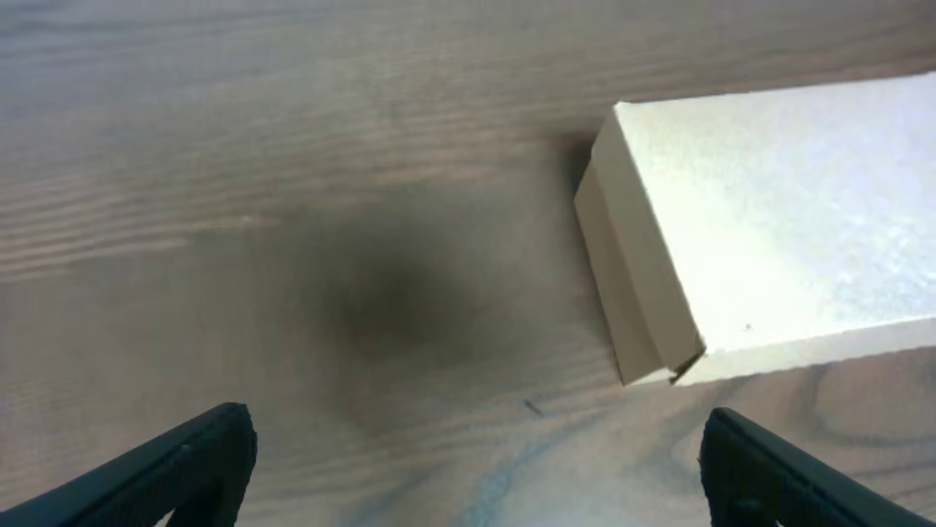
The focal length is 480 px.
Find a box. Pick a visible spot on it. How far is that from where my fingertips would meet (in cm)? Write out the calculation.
Where the fingertips would meet: at (467, 433), depth ≈ 9.5 cm
Box: at (755, 196), depth ≈ 23.0 cm
Forward = object depth − fingertip depth = 23.0 − 9.5 = 13.5 cm
Right of the fingertips ≈ 13.9 cm
Down from the fingertips ≈ -6.7 cm
Distance = √(forward² + right² + down²) = √(13.5² + 13.9² + (-6.7)²) = 20.5 cm
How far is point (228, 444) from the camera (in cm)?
9.0
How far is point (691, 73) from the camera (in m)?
0.399
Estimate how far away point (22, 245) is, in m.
0.318
